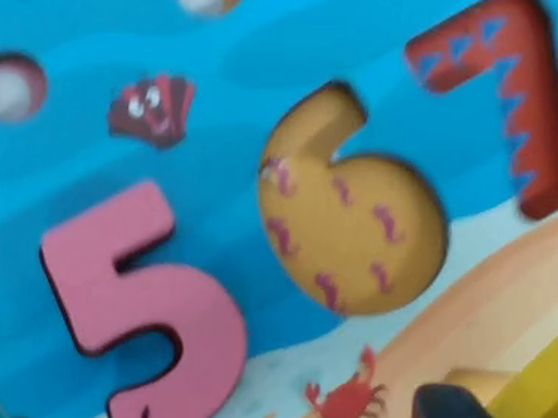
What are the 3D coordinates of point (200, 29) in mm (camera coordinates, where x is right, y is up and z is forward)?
(-14, 32, 160)

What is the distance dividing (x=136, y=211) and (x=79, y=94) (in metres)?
0.025

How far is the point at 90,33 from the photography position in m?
0.157

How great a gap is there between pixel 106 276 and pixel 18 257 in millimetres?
17

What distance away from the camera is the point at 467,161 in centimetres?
16.0

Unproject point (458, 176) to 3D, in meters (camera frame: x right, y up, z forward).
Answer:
(0.031, 0.006, 0.160)

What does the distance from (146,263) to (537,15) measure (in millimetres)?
84

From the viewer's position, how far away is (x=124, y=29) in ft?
0.519

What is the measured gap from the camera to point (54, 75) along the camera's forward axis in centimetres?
15.5

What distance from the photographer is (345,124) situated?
16.1 cm

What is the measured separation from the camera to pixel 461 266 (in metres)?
0.157

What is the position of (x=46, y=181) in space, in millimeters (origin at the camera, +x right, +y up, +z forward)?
(-39, 5, 151)

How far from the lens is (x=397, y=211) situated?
160 mm

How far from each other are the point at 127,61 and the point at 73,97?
0.037 ft

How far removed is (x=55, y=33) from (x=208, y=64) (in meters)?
0.027

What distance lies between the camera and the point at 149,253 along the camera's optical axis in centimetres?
15.0

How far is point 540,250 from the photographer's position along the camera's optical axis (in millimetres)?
158

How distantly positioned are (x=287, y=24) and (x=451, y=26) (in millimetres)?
30
